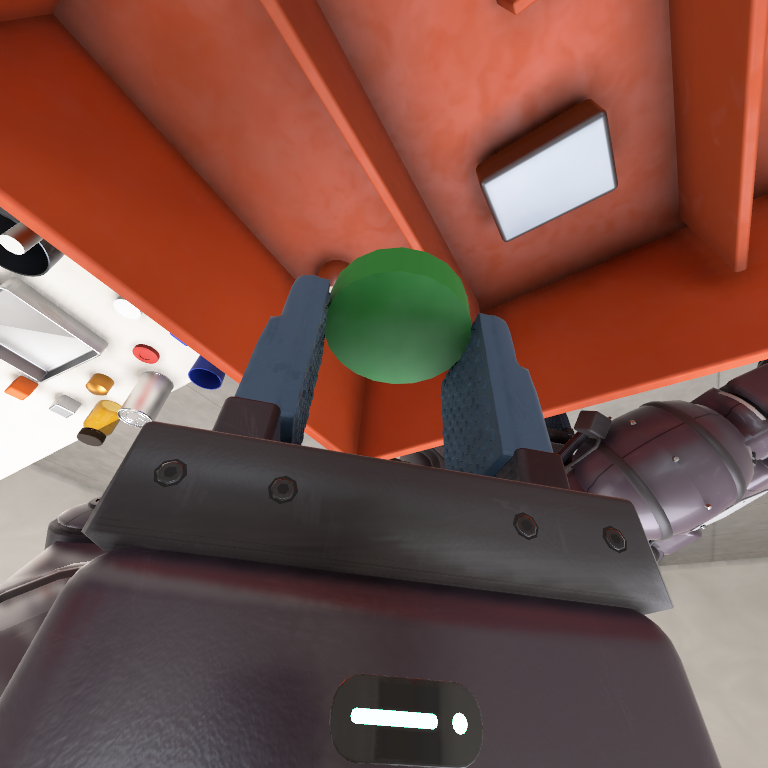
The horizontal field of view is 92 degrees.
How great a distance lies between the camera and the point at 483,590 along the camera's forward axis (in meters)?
0.061

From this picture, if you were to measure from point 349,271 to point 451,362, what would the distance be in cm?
4.6

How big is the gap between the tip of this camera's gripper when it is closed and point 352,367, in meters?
0.018

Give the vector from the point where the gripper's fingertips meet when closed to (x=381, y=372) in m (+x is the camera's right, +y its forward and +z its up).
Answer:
(-0.004, 0.005, -0.012)

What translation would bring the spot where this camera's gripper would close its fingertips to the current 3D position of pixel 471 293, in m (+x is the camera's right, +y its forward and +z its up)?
(0.121, 0.394, 0.112)

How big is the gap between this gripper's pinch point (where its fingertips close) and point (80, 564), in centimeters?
21.6

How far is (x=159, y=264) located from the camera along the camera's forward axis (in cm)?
34.9

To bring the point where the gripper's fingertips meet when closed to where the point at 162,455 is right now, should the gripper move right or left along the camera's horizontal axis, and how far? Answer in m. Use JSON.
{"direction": "left", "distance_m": 0.039}

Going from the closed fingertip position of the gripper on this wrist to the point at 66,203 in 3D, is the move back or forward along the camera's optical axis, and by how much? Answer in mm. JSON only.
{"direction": "forward", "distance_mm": 163}

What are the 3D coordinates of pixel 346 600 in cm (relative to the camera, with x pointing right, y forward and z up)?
(-0.5, 5.3, -3.1)

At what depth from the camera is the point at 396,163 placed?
38.3 cm

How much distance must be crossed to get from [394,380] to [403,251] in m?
0.047

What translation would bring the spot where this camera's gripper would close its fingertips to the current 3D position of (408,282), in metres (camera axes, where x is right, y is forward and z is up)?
(0.004, -0.024, 0.013)

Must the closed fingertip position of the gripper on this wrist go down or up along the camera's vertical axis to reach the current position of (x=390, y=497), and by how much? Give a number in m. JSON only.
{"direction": "down", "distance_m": 0.036}

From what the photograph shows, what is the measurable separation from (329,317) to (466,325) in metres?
0.043

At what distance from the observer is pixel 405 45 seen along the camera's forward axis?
0.341 m

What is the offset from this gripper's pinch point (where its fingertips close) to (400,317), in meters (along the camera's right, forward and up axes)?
(0.002, -0.014, 0.005)

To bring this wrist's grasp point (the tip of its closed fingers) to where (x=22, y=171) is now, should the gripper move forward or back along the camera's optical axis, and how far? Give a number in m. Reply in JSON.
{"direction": "forward", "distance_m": 0.144}

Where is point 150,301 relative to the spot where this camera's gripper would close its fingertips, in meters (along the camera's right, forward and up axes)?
(-0.210, 0.199, 0.057)

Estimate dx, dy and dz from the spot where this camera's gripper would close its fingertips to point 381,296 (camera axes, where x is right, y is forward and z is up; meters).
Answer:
(-0.004, -0.020, 0.010)
